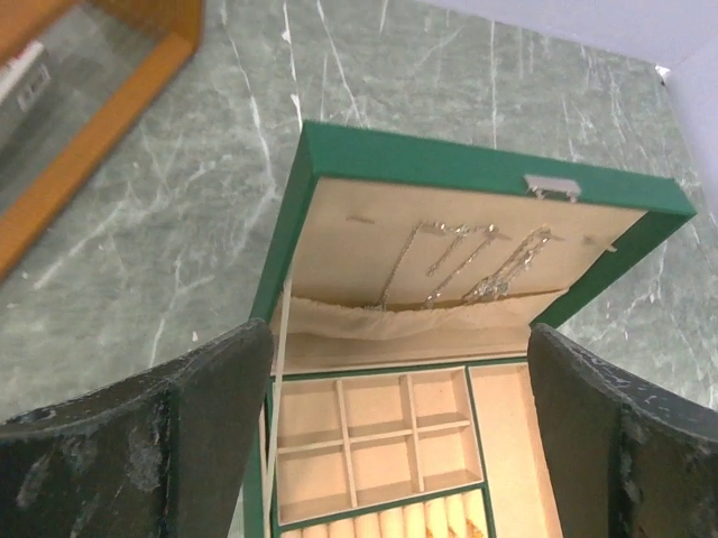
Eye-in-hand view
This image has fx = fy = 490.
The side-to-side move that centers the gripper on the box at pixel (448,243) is 1 inch to the right.
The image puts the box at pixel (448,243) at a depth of 11 inches.
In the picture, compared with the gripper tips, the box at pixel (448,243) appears higher.
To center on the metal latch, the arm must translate right.
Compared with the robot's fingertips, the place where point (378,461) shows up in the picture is lower.
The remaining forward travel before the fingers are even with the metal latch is 4 inches.
